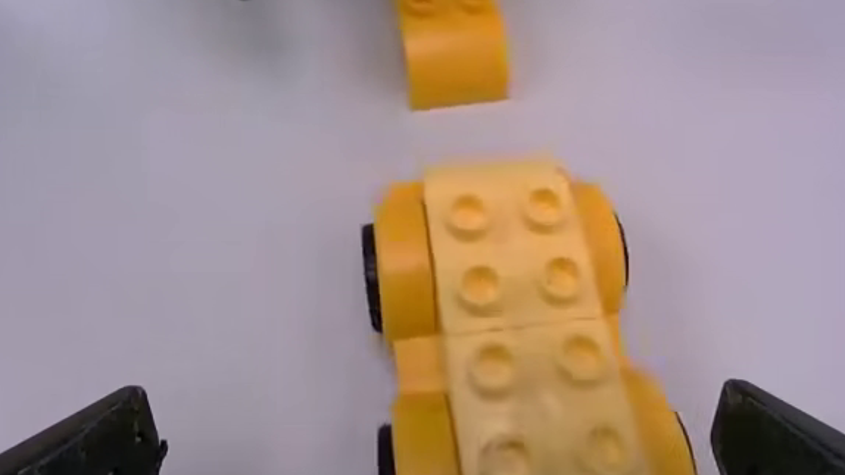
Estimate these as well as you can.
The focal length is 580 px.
Query: What's the left-right and up-down distance between where the gripper is pointing and the block in cm?
Result: Right by 0.5cm; up by 4.5cm.
Query: Vertical offset of the car w.r.t. gripper axis, gripper frame. (in cm)
Result: Up by 0.2cm.
Query: what depth is the block at
(in cm)
Result: Approximately 17.5cm.
Query: Left of the end effector or right of it, where's the car?
Result: Right.
Query: How far is it, along the gripper's heading, from the fingertips to the car in cm?
Result: Approximately 1.5cm.
